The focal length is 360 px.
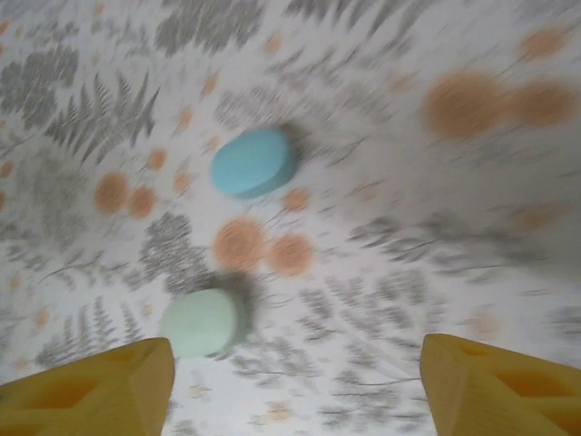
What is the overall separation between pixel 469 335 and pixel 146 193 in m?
0.261

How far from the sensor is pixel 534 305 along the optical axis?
0.181 meters

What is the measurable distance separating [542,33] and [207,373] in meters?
0.302

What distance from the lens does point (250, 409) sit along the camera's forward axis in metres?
0.227

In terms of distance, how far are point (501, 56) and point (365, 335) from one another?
18.7 cm

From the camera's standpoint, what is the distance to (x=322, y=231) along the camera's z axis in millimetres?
234

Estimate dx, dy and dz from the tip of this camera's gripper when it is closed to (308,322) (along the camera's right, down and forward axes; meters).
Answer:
(0.008, 0.030, 0.131)

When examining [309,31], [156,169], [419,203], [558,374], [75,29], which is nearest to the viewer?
[558,374]

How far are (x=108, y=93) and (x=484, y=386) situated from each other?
1.294 feet

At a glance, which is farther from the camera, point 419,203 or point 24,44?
point 24,44

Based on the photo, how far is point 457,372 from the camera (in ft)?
0.245

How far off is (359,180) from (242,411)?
0.551 ft

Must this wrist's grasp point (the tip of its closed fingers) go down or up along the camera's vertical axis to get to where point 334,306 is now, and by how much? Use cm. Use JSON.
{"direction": "down", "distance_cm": 2.0}

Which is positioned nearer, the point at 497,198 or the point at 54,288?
the point at 497,198

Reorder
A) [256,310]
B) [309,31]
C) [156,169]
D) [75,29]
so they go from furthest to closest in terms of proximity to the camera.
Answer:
[75,29]
[156,169]
[309,31]
[256,310]

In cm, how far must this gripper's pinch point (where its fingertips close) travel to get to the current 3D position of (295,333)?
13.8

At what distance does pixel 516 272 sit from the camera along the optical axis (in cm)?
18.7

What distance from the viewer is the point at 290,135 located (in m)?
0.259

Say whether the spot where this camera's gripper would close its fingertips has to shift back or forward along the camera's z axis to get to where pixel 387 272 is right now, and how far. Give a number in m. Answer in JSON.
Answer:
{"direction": "forward", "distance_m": 0.119}

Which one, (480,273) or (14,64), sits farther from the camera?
(14,64)

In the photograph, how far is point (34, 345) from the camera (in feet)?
1.040

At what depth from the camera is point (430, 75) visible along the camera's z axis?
0.228 m

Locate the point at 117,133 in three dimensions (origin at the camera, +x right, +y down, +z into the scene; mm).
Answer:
(-167, -80, 334)

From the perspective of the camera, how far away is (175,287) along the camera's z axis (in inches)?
10.64

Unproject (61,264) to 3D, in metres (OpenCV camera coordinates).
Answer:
(-0.215, 0.044, 0.326)

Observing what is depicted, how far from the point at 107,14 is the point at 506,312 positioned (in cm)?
45.9

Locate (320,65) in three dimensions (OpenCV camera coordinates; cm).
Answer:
(2.1, -11.2, 26.2)
